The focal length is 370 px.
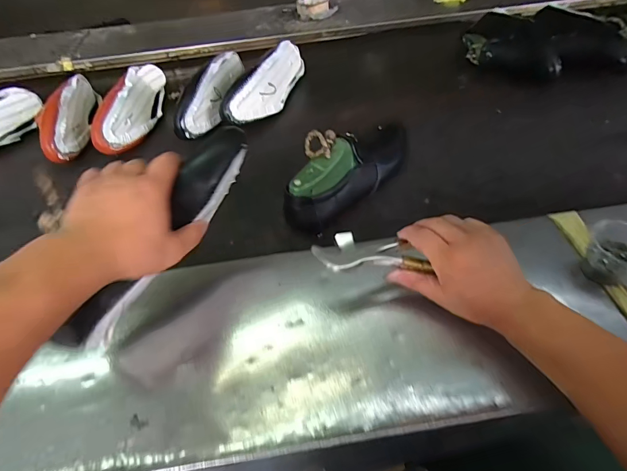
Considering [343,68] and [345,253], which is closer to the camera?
[345,253]

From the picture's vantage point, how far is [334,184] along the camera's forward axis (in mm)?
520

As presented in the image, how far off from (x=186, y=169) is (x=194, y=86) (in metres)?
0.404

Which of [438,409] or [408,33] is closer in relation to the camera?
[438,409]

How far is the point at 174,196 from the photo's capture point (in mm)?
352

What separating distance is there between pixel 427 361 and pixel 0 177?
2.697 feet

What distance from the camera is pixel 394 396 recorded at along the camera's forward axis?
0.361 metres

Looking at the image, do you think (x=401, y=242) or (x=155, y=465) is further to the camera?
(x=401, y=242)

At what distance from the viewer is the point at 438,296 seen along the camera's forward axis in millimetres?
378

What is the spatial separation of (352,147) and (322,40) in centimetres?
57.0

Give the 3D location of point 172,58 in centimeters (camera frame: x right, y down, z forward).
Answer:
(-36.2, -45.6, 95.5)

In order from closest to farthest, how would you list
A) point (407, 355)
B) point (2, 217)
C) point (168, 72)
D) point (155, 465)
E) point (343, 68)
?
1. point (155, 465)
2. point (407, 355)
3. point (2, 217)
4. point (343, 68)
5. point (168, 72)

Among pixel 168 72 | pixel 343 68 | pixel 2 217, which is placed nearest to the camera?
pixel 2 217

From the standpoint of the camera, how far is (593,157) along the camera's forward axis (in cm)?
62.7

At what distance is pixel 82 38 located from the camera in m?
1.027

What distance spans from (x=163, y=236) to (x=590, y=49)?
0.844m

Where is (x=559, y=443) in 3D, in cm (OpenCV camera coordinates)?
(40.0, 33.9, 60.4)

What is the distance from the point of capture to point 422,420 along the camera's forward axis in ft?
1.113

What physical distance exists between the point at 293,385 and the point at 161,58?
912 millimetres

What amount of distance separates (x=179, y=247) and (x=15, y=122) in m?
0.704

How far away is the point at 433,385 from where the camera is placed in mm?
364

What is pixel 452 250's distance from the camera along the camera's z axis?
0.360 meters

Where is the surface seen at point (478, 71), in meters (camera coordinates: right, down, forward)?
(0.373, -0.370, 0.838)
